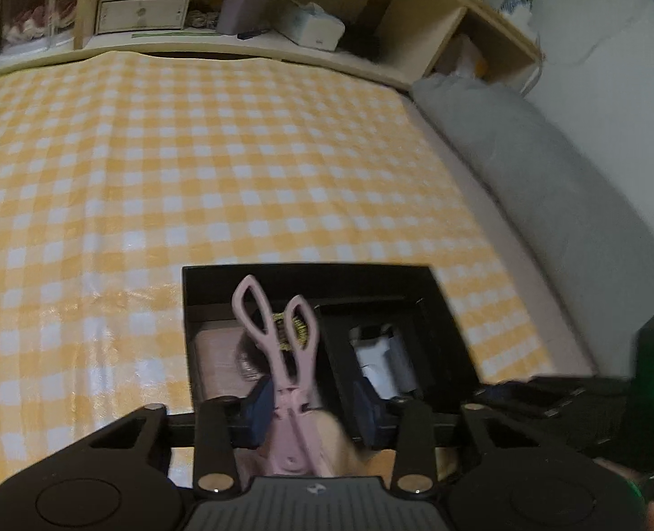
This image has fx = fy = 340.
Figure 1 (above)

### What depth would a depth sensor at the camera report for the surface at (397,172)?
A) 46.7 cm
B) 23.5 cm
A)

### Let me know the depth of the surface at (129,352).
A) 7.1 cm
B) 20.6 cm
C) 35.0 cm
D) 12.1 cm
B)

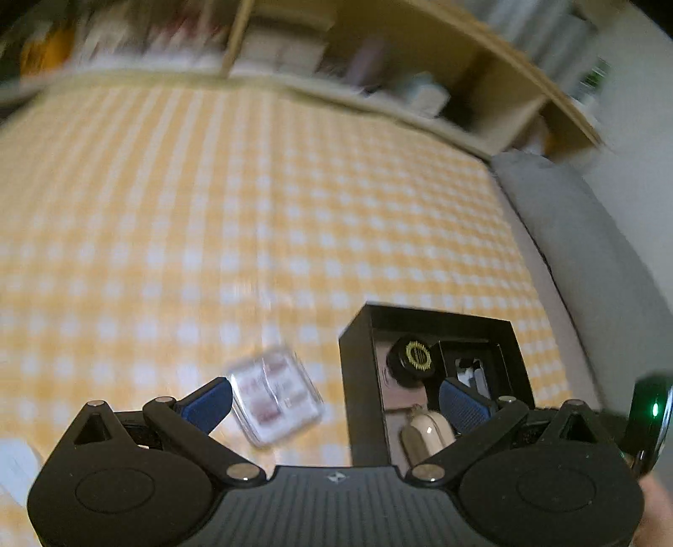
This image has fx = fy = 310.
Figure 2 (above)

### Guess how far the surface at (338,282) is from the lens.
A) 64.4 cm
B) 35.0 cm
B)

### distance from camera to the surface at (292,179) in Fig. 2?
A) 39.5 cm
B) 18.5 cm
A)

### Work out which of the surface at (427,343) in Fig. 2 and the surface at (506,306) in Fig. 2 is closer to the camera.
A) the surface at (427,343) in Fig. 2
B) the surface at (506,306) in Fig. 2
A)

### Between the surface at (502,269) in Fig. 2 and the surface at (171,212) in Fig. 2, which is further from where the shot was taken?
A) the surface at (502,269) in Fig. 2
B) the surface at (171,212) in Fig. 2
A)

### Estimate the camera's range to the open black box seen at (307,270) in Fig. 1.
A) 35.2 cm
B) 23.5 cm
B)

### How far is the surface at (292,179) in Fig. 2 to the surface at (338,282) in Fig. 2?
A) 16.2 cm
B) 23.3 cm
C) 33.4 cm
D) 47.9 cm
A)

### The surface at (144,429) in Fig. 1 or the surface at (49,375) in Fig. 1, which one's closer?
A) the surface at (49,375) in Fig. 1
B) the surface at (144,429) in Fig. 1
B)

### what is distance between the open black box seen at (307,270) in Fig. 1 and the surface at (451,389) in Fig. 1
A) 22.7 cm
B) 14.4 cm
B)

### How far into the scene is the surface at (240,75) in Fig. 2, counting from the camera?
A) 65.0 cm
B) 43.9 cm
B)

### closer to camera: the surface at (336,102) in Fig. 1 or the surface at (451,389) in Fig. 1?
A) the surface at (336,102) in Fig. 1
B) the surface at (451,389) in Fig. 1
B)

